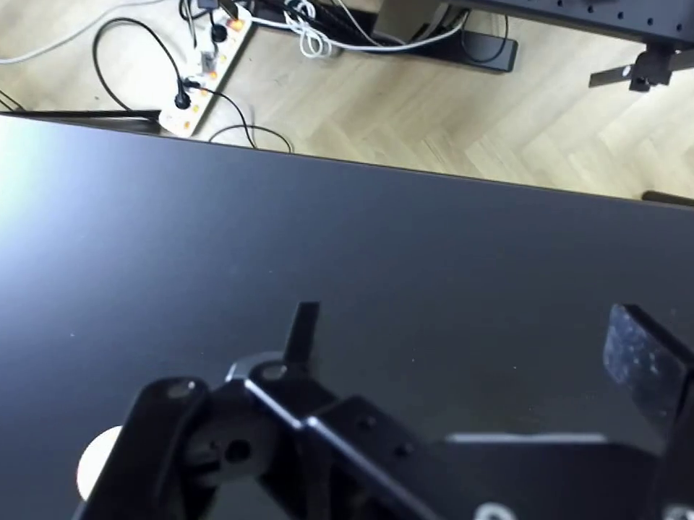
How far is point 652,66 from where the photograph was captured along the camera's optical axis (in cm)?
57.9

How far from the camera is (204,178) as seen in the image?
0.548 m

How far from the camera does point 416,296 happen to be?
0.586 m

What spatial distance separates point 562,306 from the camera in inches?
23.37

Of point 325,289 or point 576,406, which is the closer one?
point 325,289

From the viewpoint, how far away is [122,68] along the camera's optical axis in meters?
1.282

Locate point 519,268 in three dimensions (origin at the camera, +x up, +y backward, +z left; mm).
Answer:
(-9, -580, -191)

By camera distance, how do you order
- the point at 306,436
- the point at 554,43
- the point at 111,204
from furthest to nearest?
the point at 554,43 > the point at 111,204 > the point at 306,436

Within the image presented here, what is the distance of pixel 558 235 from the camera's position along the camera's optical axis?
571 millimetres

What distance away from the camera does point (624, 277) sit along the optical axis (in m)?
0.586

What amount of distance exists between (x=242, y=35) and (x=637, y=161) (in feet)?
3.351

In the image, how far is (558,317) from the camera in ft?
1.957

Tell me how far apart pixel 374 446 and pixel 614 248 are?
0.574 metres

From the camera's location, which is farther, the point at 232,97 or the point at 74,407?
the point at 232,97

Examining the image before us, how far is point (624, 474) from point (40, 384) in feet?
2.143

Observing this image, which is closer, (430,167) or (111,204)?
(111,204)

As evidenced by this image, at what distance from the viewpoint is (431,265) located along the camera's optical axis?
57.7 cm

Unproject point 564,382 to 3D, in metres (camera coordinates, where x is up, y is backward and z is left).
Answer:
(-0.146, -0.619, -0.259)

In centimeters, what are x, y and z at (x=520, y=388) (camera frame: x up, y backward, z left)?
(-15.2, -61.9, -20.5)

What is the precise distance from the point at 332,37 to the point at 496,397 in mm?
932

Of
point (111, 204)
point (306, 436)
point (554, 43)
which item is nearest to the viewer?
point (306, 436)

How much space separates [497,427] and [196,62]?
1061 mm

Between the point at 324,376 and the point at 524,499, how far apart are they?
0.544 m
